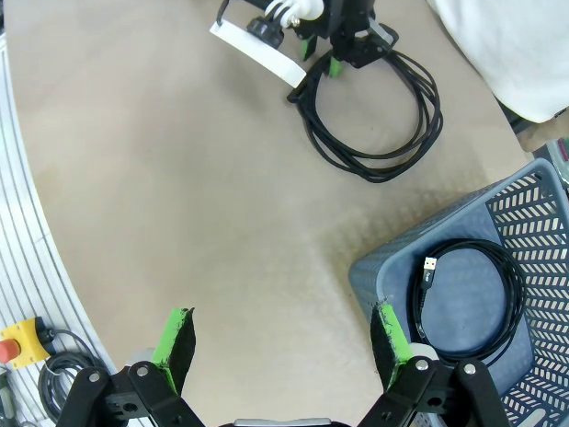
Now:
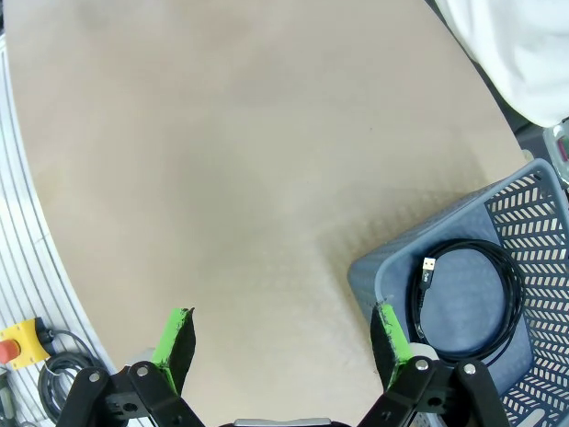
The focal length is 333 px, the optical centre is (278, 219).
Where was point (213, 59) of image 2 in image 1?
[214, 58]
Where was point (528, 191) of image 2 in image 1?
[529, 191]
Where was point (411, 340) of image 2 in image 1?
[412, 339]
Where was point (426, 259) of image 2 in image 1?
[427, 259]
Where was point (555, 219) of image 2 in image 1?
[556, 219]
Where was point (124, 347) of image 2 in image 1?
[124, 347]
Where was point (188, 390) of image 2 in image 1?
[189, 390]
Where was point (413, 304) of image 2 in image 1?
[414, 303]
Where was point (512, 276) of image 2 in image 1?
[513, 276]
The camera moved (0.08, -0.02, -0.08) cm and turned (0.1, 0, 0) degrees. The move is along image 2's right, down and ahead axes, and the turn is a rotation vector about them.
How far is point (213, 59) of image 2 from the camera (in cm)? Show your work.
Same point in image 1: (214, 58)
Lens distortion: too large to triangulate
Depth: about 36.3 cm
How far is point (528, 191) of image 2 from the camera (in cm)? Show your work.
Same point in image 1: (529, 191)
Lens distortion: too large to triangulate
Depth: about 28.2 cm
